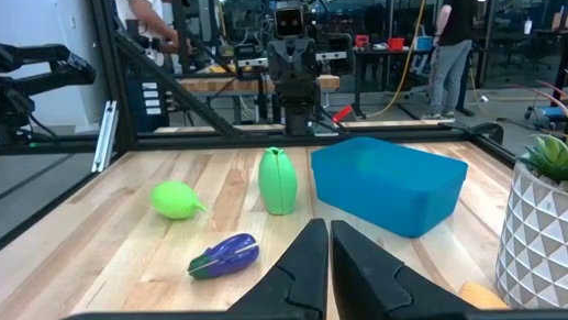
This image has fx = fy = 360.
Work out how far left or right the blue tupperware at (393, 184) is from the claw.
Looks like 0.096 m right.

Work out how far left or right the glossy purple plastic toy eggplant at (224, 258) is from the claw.
Looks like 0.089 m left.

How far ahead of the fingertips, in the direction they point, is the glossy purple plastic toy eggplant at (224, 258)?
0.212 m ahead.

I'd like to know the vertical offset, gripper frame, from my fingers' line to the glossy purple plastic toy eggplant at (224, 258).
Roughly 0.150 m down.

